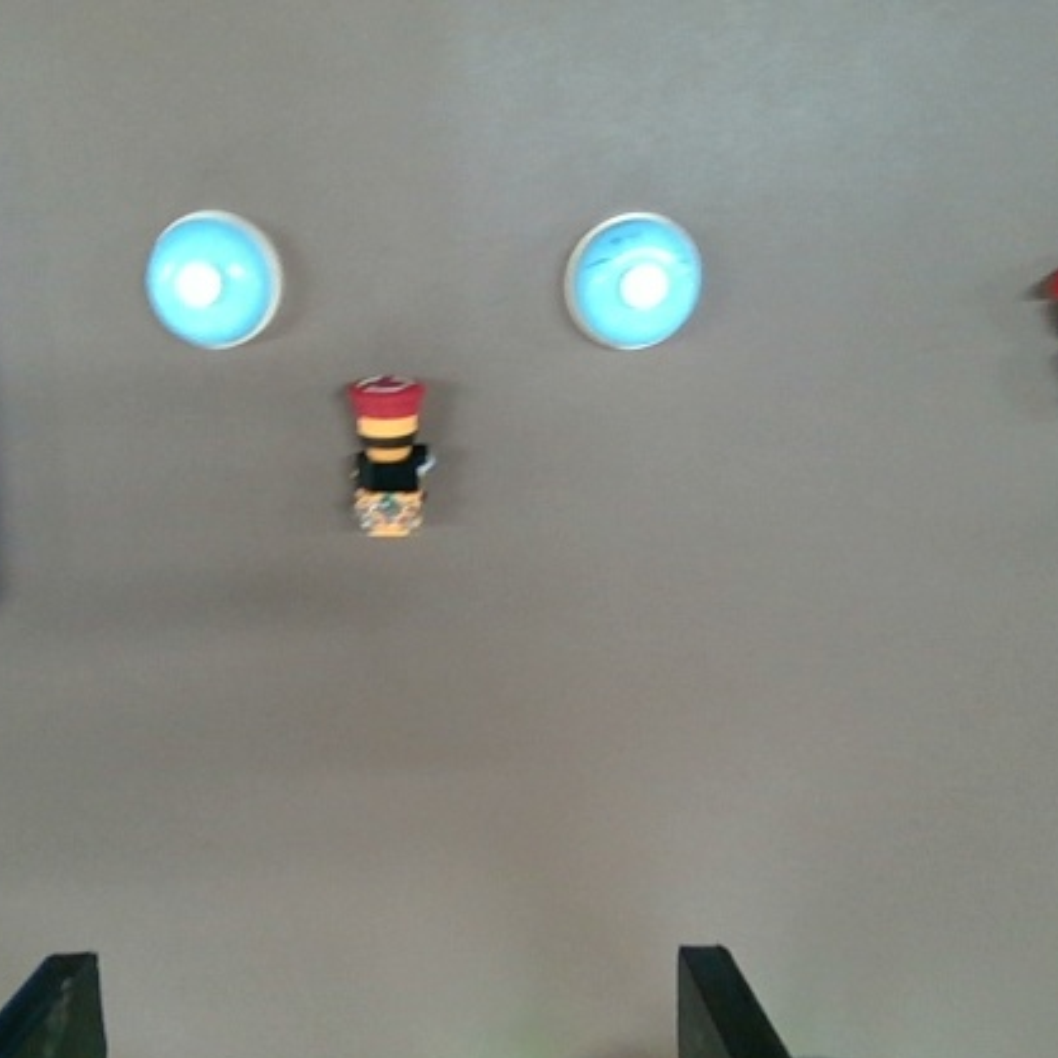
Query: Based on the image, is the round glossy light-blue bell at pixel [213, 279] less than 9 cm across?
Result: yes
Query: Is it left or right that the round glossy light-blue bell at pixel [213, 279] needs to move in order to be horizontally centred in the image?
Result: right
